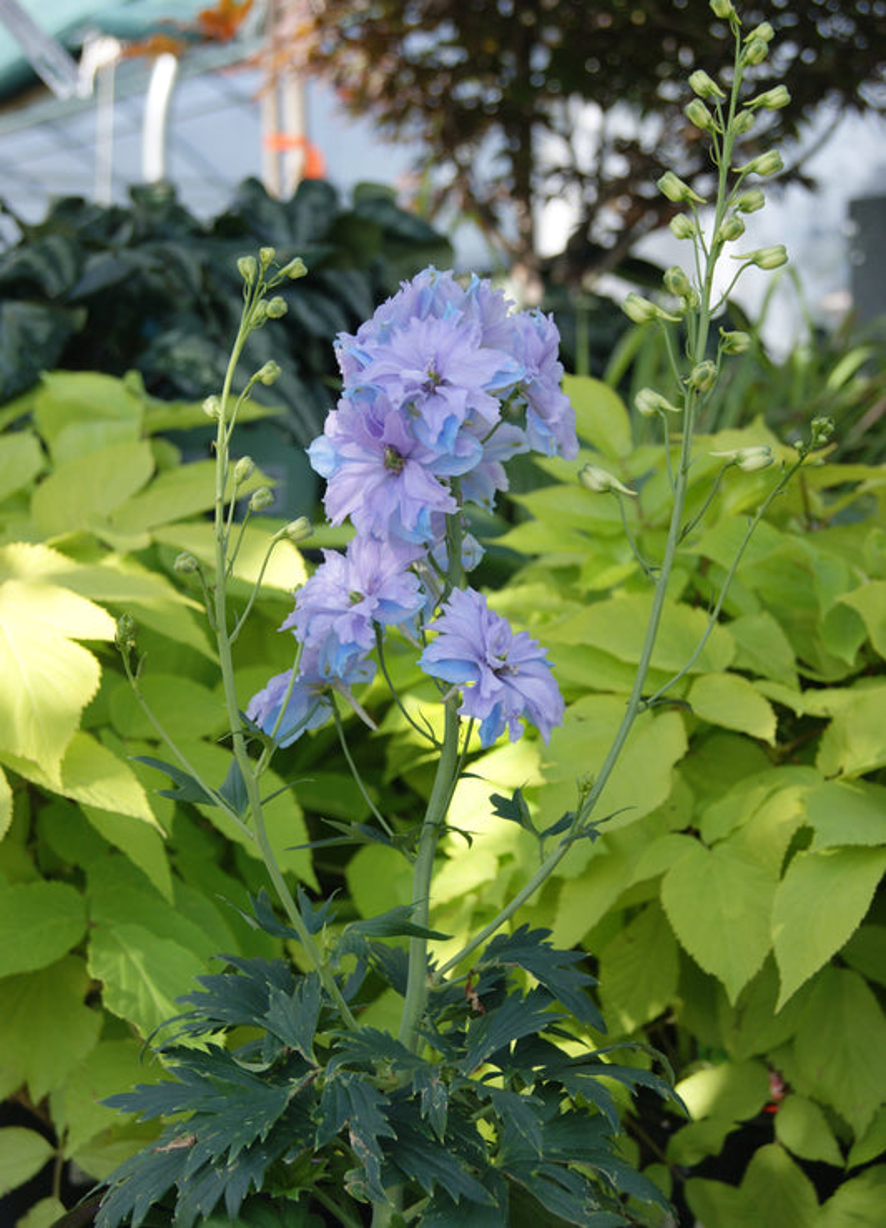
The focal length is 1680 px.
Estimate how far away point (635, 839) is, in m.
0.995
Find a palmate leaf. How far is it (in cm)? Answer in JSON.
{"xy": [547, 969], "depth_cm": 72.5}
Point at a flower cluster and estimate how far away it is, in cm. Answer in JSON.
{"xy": [411, 491], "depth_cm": 67.2}
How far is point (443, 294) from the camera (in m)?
0.711
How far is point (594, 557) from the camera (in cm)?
121.8
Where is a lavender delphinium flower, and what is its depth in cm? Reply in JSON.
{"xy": [492, 668], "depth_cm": 67.8}
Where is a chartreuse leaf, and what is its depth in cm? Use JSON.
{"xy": [722, 911], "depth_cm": 91.8}
